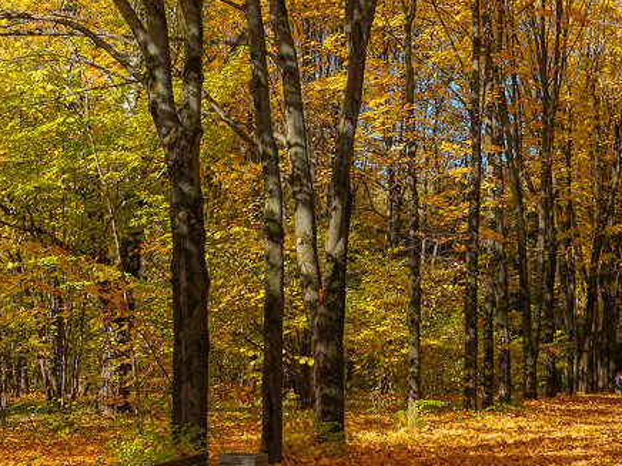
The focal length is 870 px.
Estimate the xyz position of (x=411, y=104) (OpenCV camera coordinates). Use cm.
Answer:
(190, -240, 1599)

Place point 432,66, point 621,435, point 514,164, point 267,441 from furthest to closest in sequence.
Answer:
point 432,66 → point 514,164 → point 621,435 → point 267,441

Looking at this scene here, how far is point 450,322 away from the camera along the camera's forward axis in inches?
968

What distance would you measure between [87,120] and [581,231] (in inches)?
652

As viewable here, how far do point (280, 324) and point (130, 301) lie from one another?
15.0 ft

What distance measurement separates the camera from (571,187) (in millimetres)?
23833

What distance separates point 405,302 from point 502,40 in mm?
6210

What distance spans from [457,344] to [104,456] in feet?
45.4

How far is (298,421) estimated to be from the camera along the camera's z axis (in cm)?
1377

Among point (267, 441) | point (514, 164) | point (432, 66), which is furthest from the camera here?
point (432, 66)

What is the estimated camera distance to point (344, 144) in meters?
11.6

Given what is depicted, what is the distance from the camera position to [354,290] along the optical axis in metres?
19.0

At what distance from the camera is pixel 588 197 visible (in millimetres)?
26552

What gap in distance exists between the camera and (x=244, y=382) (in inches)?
822

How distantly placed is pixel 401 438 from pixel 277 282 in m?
4.34

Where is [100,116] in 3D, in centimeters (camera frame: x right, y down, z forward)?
(-359, -209, 1577)

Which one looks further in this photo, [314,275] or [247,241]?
[247,241]

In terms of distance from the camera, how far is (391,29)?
1901 centimetres

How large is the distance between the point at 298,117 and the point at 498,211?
9276 mm

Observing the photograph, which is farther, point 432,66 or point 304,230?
point 432,66

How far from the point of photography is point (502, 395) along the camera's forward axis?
18.7 metres

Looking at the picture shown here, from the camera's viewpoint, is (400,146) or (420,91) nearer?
(400,146)

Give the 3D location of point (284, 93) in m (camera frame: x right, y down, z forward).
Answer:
(-0.30, -1.78, 11.02)
